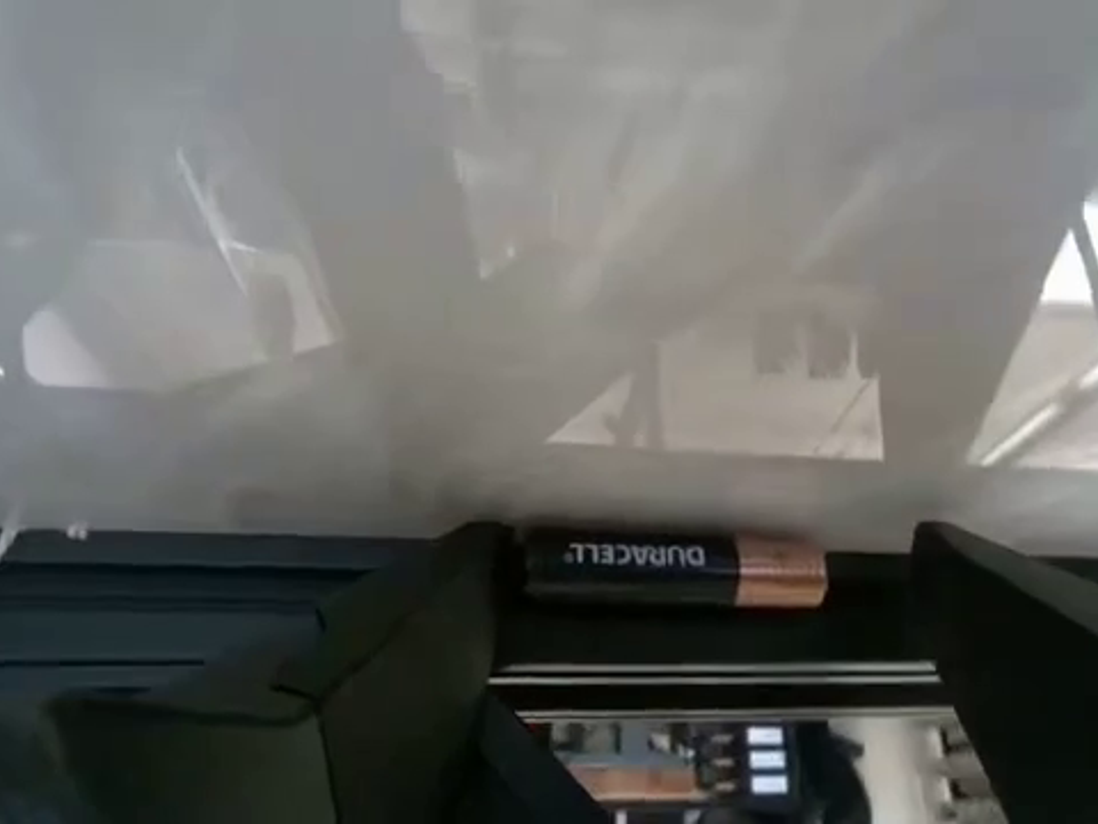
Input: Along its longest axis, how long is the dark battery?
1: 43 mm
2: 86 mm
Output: 1
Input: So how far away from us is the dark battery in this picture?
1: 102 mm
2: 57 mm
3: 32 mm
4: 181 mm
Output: 1
